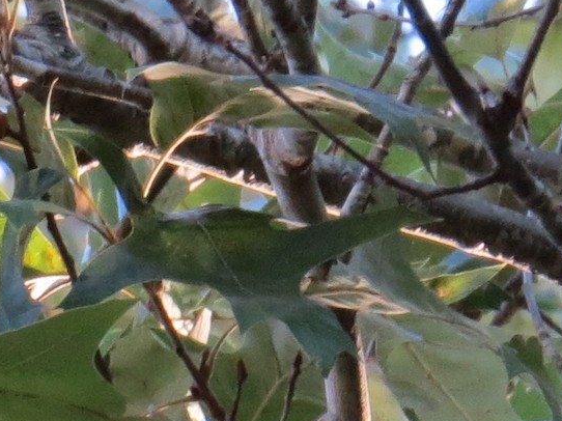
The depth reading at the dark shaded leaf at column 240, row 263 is 0.544 m.
